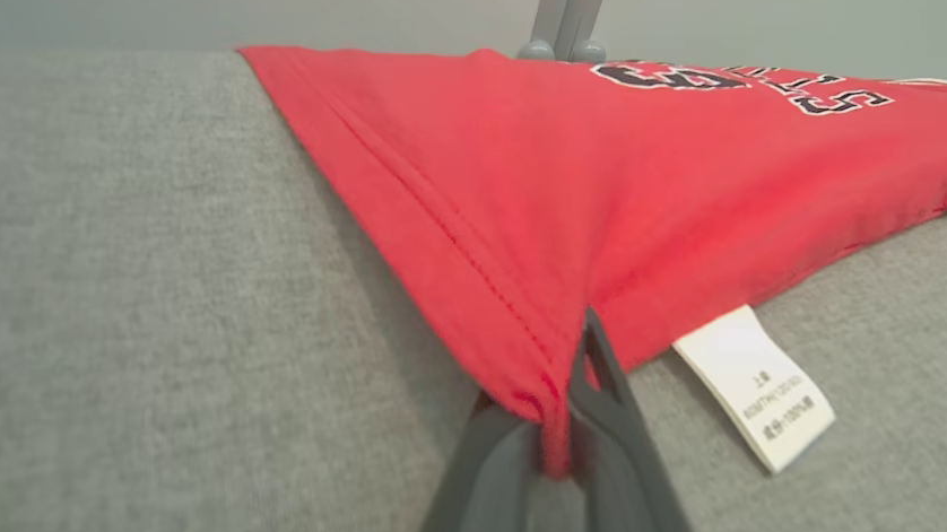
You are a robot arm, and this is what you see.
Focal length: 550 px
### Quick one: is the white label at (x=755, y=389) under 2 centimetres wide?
no

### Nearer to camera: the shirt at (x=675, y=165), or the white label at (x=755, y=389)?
the white label

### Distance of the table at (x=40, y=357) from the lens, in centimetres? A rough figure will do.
9 centimetres

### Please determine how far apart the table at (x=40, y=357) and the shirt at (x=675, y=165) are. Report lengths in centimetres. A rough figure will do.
14 centimetres

